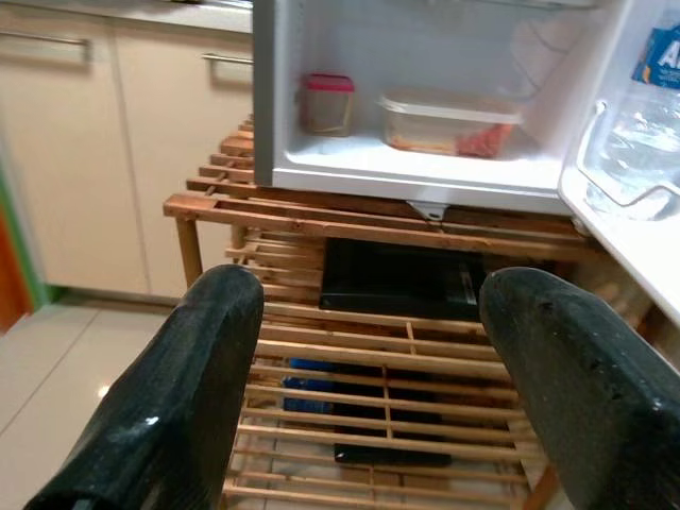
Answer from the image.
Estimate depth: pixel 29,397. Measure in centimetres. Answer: I'd say 92.7 cm.
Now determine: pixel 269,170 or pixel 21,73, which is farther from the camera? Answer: Pixel 21,73.
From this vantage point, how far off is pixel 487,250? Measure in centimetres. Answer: Somewhere near 46.2 cm.
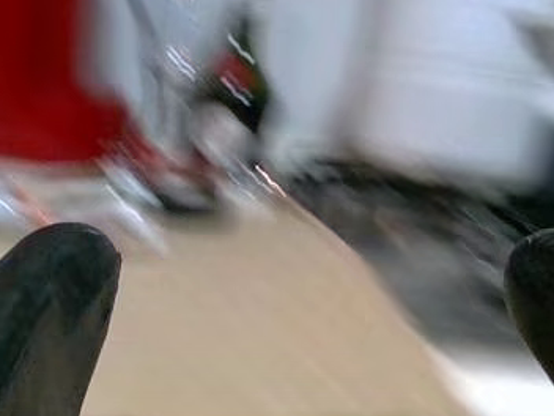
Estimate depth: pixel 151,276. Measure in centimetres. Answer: I'd say 31.1 cm.
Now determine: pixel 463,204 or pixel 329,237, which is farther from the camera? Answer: Pixel 463,204.
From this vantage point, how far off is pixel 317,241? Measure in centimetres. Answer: Somewhere near 40.7 cm.
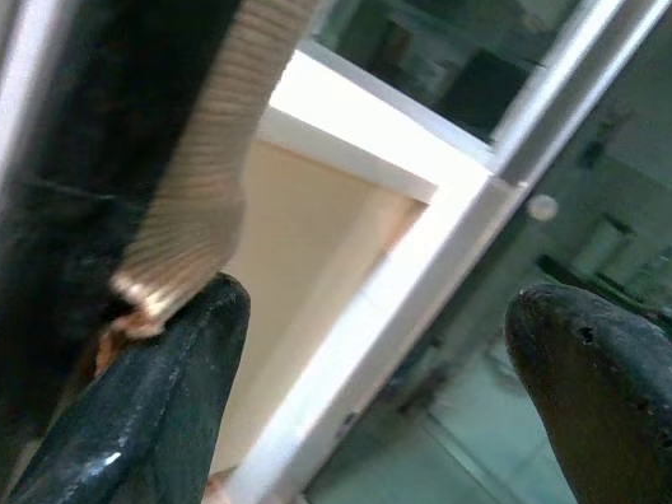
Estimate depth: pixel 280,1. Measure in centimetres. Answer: I'd say 7.4 cm.
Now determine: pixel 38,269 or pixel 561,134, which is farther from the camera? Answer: Pixel 561,134.
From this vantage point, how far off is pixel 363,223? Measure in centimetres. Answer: Somewhere near 83.7 cm.
